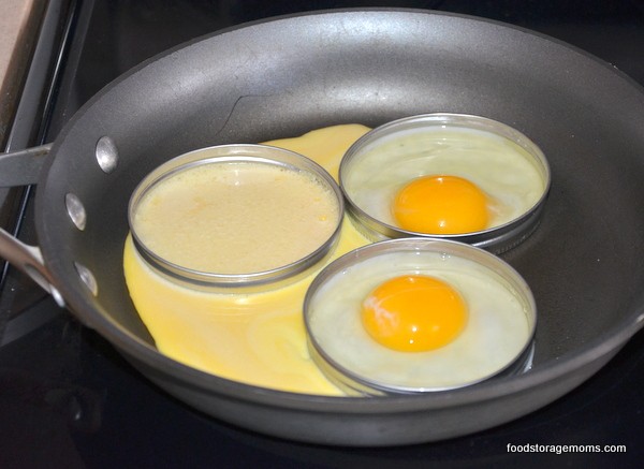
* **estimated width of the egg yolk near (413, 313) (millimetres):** 40
